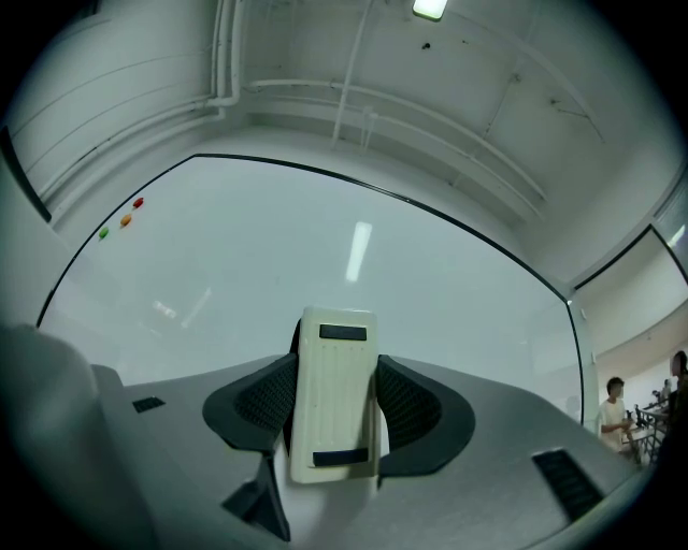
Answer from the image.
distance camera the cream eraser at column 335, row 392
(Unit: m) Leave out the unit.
0.085
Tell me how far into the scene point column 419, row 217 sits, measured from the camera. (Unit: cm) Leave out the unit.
25.2
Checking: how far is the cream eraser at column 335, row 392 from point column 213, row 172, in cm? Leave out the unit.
44.4
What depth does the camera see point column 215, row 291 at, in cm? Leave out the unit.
13.5
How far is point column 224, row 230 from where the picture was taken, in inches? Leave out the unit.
7.0
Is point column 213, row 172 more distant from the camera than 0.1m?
yes
